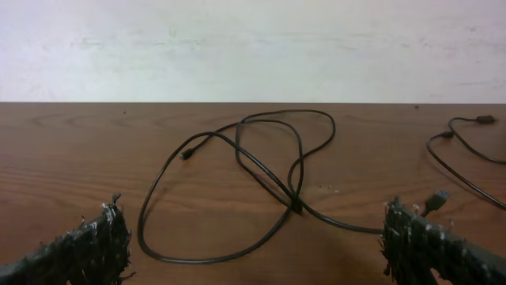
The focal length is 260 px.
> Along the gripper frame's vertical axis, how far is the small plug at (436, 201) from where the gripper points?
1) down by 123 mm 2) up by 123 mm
1)
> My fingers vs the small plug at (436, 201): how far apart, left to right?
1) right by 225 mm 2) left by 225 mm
1)
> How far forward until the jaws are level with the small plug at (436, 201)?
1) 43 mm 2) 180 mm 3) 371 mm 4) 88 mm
2)
